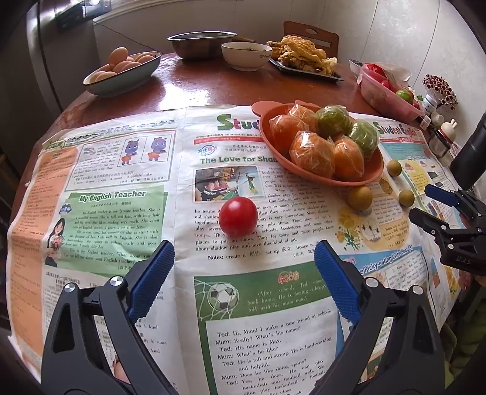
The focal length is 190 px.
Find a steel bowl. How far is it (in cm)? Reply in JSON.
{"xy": [196, 46], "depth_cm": 33.0}
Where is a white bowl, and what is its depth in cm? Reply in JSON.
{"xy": [243, 56], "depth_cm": 30.3}
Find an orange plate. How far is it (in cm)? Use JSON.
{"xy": [267, 110], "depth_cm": 19.9}
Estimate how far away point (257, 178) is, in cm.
17.3
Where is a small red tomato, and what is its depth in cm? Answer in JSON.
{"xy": [238, 214], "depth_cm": 12.7}
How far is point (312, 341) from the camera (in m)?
0.10
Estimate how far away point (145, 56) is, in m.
0.27
